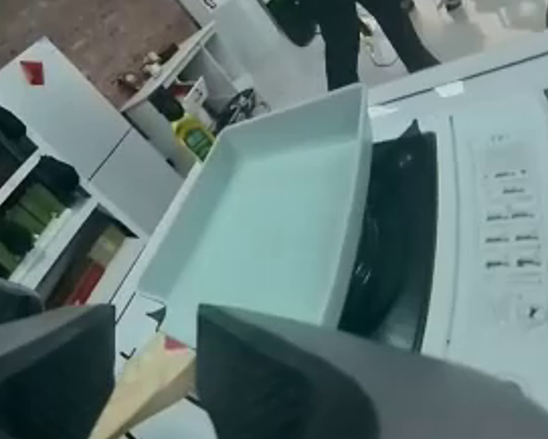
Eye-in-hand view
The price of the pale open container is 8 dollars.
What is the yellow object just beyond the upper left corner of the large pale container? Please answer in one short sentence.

It is a bottle.

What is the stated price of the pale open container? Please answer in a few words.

8 dollars

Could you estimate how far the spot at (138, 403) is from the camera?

About 0.14 m.

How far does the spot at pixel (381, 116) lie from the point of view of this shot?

It's roughly 0.41 m from the lens.

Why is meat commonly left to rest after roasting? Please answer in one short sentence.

Resting helps the meat retain its juices when it is carved.

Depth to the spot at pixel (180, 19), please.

2.89 m.

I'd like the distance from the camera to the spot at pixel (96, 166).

Somewhere near 1.57 m.

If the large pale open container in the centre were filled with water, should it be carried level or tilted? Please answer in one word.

Level

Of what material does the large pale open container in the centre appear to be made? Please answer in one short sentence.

It appears to be made of plastic.

